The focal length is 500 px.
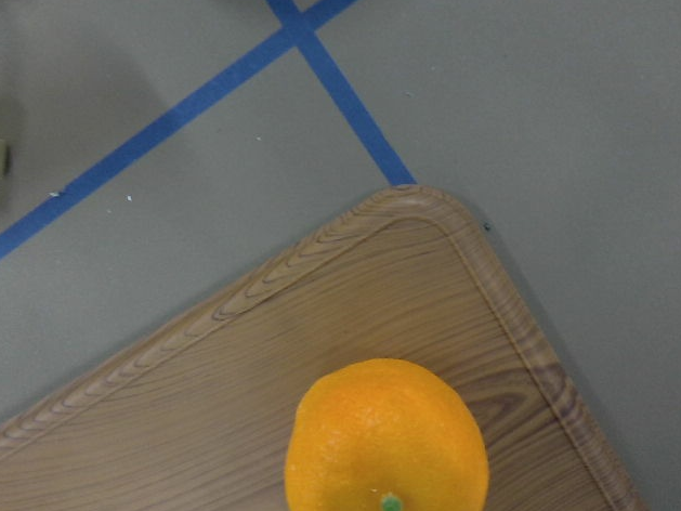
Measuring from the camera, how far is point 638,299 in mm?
220

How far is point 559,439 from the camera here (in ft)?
0.688

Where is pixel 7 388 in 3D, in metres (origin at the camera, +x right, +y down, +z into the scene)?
(-0.160, 0.064, 0.240)

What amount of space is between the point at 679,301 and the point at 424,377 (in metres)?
0.126

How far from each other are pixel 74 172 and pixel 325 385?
0.508 ft

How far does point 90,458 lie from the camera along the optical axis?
8.87 inches

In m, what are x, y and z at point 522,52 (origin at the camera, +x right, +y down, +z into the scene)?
(0.079, -0.089, 0.219)

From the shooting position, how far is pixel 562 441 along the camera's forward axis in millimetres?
210

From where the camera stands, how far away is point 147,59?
0.752 ft

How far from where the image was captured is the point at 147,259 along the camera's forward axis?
23.3cm

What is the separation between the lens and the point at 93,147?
233 mm

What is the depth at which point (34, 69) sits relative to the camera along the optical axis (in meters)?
0.233

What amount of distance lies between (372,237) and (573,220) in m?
0.089

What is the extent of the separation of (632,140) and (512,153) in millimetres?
52

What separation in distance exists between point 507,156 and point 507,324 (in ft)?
0.241

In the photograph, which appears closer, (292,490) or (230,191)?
(292,490)

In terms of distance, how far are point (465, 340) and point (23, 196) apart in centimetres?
21.3

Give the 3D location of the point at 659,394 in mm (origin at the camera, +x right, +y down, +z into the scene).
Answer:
(141, 62, 221)

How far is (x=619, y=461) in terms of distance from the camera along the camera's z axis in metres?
0.215

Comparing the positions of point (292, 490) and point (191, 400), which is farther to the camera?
point (191, 400)

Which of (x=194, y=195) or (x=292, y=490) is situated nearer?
(x=292, y=490)
